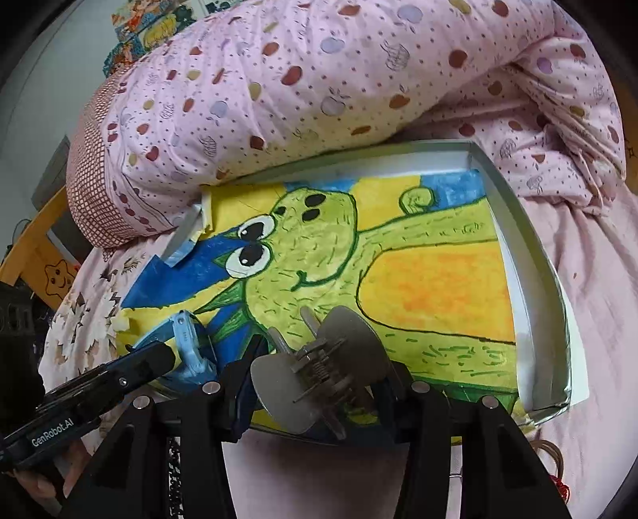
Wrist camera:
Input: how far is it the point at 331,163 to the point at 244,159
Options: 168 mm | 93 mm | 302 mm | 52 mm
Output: 93 mm
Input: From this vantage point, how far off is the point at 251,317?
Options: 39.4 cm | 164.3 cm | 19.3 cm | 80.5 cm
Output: 19.3 cm
